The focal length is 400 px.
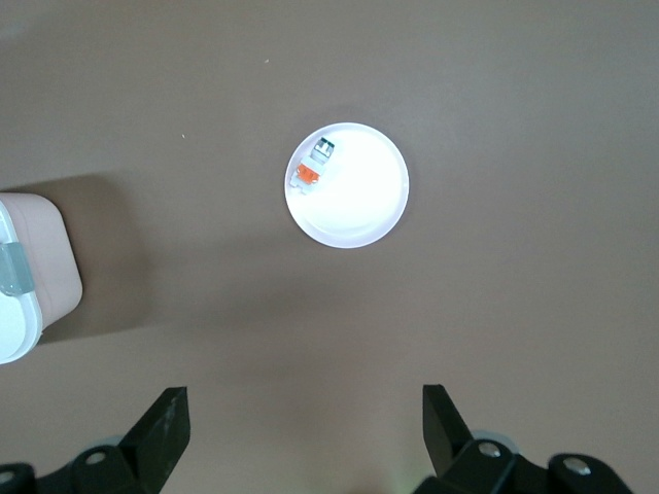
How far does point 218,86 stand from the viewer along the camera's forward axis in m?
0.585

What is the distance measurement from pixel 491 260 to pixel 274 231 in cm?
34.2

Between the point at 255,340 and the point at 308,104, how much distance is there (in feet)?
1.249

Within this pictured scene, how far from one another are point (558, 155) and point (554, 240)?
12.8cm

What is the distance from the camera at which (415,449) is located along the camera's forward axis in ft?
2.247

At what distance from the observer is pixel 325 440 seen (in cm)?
68.6

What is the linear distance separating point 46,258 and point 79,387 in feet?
0.856

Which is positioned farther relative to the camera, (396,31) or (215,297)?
(215,297)

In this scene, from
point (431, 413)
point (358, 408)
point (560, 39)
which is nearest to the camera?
point (431, 413)

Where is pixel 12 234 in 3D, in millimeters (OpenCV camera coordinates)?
(-395, -18, 488)

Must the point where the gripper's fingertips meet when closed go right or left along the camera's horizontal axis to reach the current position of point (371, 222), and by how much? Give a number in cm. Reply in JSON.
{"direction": "right", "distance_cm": 7.1}

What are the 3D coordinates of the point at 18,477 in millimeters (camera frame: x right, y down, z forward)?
(-76, 55, 96)

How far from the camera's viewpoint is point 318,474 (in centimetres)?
69.9

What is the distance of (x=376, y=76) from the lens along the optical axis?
1.891 feet

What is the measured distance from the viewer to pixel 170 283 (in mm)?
642

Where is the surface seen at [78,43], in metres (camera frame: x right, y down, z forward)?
(-0.371, -0.301, 0.579)

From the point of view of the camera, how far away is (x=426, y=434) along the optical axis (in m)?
0.143

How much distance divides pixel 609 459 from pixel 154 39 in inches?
39.25

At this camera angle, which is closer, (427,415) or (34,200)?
(427,415)

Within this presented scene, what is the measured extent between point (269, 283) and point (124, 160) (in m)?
0.293

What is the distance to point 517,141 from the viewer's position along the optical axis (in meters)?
0.587

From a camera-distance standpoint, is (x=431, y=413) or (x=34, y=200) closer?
(x=431, y=413)

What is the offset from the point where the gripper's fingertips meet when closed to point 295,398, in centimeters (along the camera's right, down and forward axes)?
(-5.2, 19.5, 50.9)

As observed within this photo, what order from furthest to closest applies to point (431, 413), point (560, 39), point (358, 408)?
point (358, 408) → point (560, 39) → point (431, 413)

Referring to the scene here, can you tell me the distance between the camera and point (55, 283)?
562mm

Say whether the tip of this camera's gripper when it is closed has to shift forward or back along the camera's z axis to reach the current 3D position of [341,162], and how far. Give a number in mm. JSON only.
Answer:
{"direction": "forward", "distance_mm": 432}

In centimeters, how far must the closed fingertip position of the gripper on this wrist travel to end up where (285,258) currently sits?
47.2
